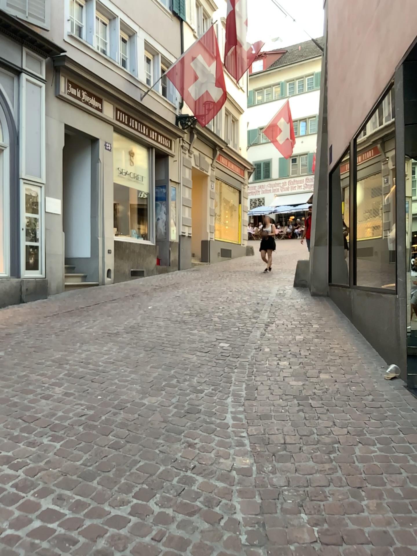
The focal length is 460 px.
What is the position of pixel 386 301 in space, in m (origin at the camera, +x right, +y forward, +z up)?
(1.60, 4.14, -0.27)

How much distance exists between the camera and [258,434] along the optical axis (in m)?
2.76

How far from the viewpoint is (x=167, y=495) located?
2.11 m

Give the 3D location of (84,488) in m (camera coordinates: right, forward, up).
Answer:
(-0.56, 2.12, -0.99)

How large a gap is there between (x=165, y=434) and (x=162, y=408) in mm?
381

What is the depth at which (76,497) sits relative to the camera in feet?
6.71

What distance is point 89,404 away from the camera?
10.1 ft

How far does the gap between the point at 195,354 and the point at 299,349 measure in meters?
1.02

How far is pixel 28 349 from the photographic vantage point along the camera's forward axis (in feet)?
14.0

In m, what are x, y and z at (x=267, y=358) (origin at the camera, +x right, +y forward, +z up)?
(0.55, 4.28, -0.80)

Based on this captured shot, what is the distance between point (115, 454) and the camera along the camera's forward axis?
245 cm

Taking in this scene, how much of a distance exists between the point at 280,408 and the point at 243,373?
76cm

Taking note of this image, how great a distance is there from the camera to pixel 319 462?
95.4 inches

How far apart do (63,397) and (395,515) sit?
7.07 feet

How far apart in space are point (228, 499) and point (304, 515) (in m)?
0.34

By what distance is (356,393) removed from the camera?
3.36 meters

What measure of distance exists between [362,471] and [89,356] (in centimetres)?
259

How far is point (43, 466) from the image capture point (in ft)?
7.46
